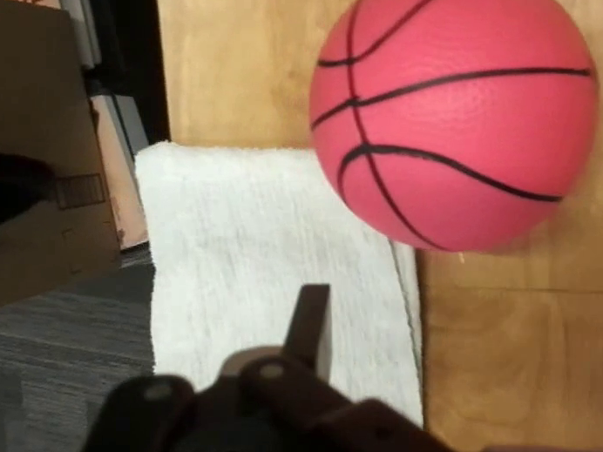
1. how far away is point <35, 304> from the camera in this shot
1734 millimetres
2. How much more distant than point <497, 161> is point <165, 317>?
201 millimetres
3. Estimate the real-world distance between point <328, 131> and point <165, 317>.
218 millimetres
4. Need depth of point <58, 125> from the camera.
802 millimetres
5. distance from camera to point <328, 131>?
240 millimetres
